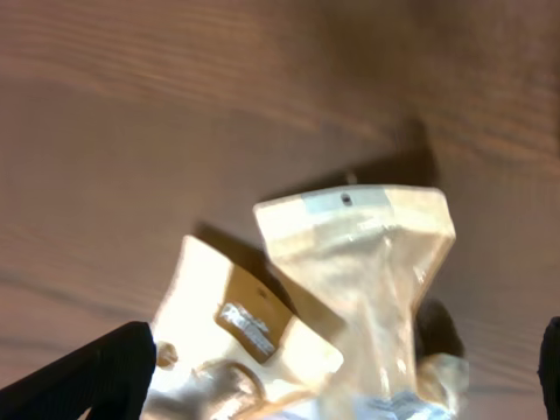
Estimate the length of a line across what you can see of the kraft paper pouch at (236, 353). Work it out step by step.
Actual size ≈ 16.2 cm
Edge pixels: (152, 322), (323, 386)
Size in the image = √((323 − 152)² + (386 − 322)²) = 183 px
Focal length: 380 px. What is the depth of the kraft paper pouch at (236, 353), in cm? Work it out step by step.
Depth = focal length × actual size / size in the image = 380 × 16.2 / 183 = 33.6 cm
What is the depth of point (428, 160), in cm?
31.3
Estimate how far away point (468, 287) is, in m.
0.318
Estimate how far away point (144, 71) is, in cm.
32.6
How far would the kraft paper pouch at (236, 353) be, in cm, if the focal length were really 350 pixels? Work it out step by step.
Depth = focal length × actual size / size in the image = 350 × 16.2 / 183 = 31.0 cm
